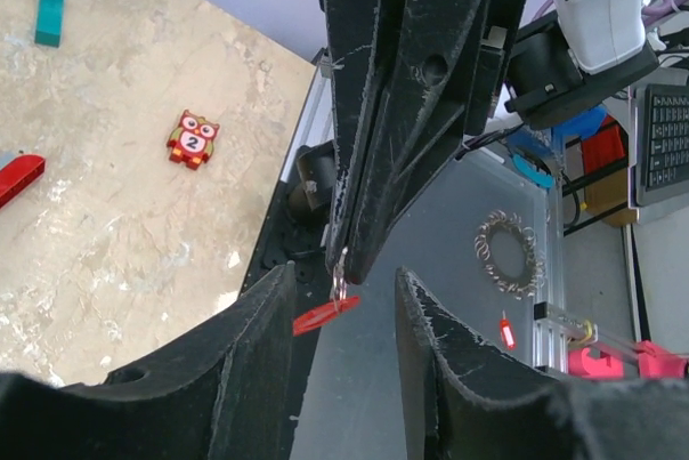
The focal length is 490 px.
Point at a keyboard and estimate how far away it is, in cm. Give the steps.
Position in the image: (687, 111)
Endpoints: (682, 182), (688, 87)
Size in pixels = sqrt((688 - 682)^2 + (182 - 87)^2) = 95 px
Actual size ≈ 12.9 cm
Distance from the camera = focal length * actual size / size in pixels = 490 * 12.9 / 95 = 66.5 cm
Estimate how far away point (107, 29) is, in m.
0.638
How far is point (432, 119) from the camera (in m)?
0.186
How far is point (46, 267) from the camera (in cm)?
49.6
